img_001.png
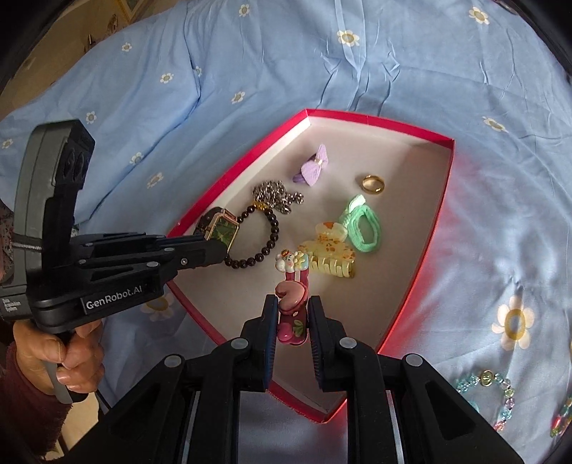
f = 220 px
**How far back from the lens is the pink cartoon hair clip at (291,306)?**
11.0 centimetres

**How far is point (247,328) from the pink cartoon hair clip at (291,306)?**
3.0 centimetres

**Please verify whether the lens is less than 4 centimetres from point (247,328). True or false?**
false

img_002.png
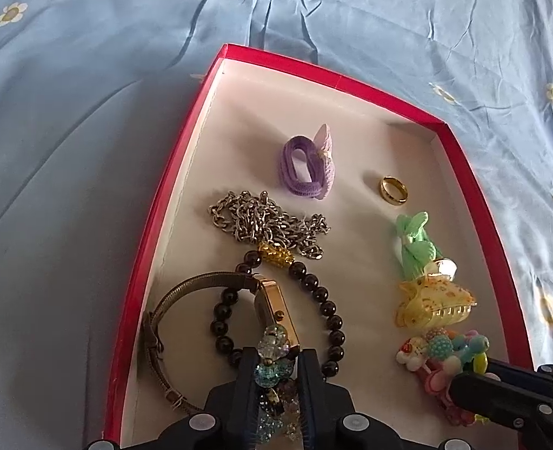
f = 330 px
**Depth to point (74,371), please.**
10.0 centimetres

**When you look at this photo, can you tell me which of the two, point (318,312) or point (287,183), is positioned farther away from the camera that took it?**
point (287,183)

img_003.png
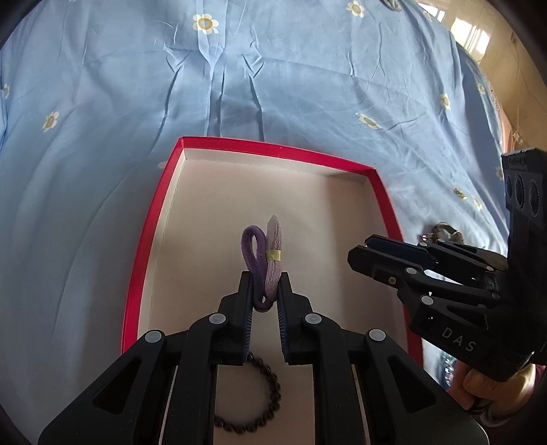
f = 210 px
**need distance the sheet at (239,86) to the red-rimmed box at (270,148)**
18.3 centimetres

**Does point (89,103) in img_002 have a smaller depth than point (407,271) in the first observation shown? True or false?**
false

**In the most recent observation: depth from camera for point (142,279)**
12.0 centimetres

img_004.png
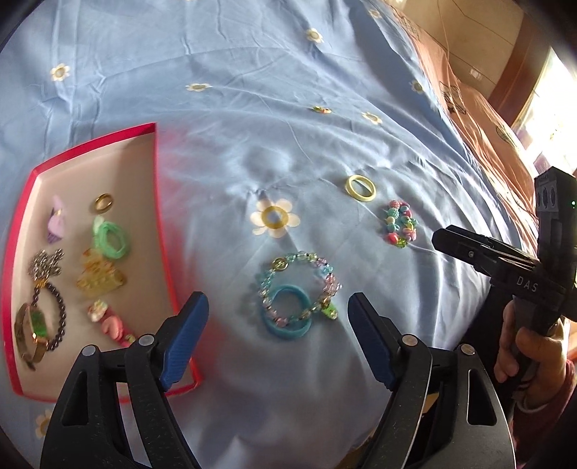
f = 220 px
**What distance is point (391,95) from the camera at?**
46.3 centimetres

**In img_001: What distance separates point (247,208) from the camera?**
22.3 centimetres

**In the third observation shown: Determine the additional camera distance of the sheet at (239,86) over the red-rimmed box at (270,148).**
9.3 centimetres

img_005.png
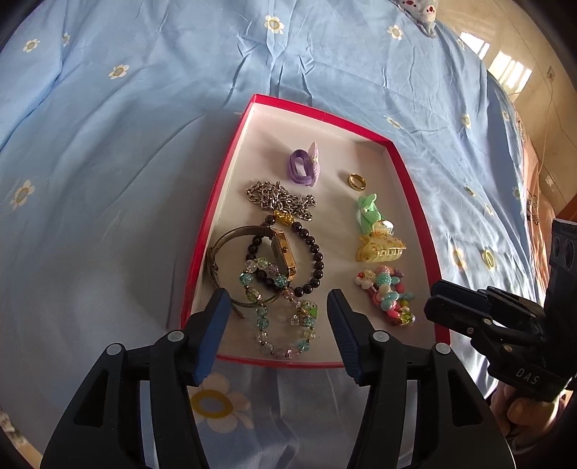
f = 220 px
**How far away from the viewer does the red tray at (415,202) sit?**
22.5 centimetres

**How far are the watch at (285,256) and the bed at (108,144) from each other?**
24.3 centimetres

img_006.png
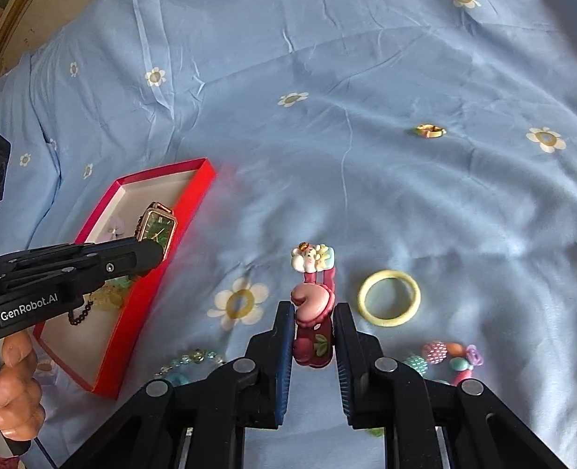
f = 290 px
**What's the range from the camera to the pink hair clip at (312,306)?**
11.2 centimetres

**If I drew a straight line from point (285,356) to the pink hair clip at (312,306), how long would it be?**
3.2 centimetres

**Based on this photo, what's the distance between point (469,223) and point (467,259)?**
3.0 centimetres

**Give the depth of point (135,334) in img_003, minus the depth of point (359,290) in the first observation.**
-5.0 centimetres

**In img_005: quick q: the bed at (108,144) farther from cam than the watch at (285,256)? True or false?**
true

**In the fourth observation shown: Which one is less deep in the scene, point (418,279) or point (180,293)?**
point (180,293)

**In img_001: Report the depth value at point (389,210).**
18.0 centimetres

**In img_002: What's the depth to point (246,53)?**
24.4 centimetres

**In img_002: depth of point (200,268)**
14.8 centimetres

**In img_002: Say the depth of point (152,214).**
12.7 centimetres

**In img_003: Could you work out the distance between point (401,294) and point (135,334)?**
16.1 centimetres

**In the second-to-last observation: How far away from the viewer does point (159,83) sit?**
28.1 centimetres

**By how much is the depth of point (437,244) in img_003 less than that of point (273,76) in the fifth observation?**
23.1 centimetres

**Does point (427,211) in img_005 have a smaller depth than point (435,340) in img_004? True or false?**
false

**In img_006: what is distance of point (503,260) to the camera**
15.0 centimetres

